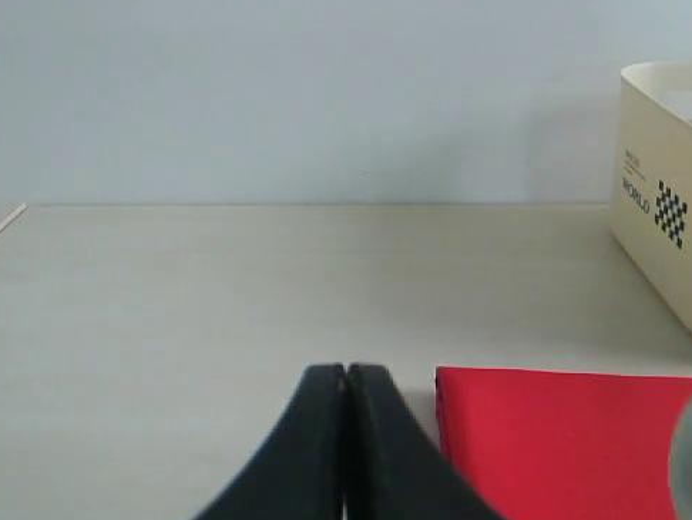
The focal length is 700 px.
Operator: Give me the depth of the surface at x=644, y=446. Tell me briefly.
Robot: Close to 15.0in.
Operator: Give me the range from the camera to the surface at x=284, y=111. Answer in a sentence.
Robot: The depth is 26.1in.
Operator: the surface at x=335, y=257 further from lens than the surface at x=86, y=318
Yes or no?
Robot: Yes.
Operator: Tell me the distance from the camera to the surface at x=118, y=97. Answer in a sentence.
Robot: I'd estimate 26.2in.
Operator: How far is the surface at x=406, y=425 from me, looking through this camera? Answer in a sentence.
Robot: It's roughly 3.7in from the lens.
